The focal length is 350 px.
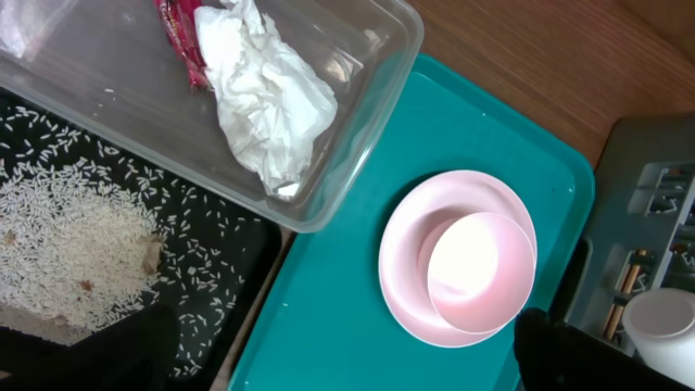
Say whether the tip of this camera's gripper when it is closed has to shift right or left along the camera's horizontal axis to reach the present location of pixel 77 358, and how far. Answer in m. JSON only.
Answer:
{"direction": "left", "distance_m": 0.047}

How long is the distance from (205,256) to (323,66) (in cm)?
21.2

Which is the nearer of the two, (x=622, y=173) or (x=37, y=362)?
(x=37, y=362)

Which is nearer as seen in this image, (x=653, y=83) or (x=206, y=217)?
(x=206, y=217)

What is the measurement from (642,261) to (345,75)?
354mm

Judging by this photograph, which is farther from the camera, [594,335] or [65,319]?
[594,335]

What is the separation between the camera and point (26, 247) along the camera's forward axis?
0.29 meters

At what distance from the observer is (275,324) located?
1.131 feet

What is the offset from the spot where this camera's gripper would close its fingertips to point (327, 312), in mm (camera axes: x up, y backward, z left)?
(-83, -262, 21)

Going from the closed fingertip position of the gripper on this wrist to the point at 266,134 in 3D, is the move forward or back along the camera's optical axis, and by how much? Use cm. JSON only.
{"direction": "forward", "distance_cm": 20.0}

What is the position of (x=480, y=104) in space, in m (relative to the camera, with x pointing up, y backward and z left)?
(0.101, -0.385, -0.144)

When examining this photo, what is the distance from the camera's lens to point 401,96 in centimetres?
36.6

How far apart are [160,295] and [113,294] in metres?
0.04

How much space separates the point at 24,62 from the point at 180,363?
0.29 metres

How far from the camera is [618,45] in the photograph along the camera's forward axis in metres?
0.44

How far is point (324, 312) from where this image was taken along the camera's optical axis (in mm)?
356

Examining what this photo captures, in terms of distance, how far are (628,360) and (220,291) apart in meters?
0.32

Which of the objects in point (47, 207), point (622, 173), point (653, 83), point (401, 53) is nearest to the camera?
point (401, 53)

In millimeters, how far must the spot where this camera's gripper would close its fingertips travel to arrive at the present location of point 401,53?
227

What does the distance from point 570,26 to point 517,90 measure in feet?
0.36

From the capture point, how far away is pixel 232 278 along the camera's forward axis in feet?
1.09

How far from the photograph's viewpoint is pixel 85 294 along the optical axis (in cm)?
30.2

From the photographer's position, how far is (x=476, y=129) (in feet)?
1.28

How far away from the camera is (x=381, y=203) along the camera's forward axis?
36.7 cm

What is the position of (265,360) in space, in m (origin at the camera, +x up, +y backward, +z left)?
(-0.160, -0.344, 0.082)

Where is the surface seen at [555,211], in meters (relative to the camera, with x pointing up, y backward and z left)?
(-0.017, -0.422, -0.248)

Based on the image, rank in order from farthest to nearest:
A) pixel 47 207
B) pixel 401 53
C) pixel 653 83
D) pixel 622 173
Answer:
pixel 653 83, pixel 622 173, pixel 47 207, pixel 401 53
